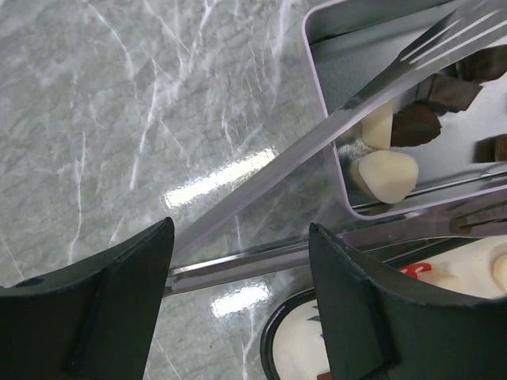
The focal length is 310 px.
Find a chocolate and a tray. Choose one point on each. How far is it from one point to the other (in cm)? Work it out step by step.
Chocolate: at (416, 124), depth ≈ 18.2 cm
Tray: at (352, 37), depth ≈ 20.0 cm
Gap in the image plane ≈ 6.8 cm
Depth gap = 20.0 - 18.2 = 1.8 cm
Distance = √(gap in the image plane² + depth gap²) = √(6.8² + 1.8²) = 7.0 cm
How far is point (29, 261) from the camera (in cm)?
25.1
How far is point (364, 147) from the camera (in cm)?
20.6
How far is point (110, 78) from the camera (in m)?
0.230
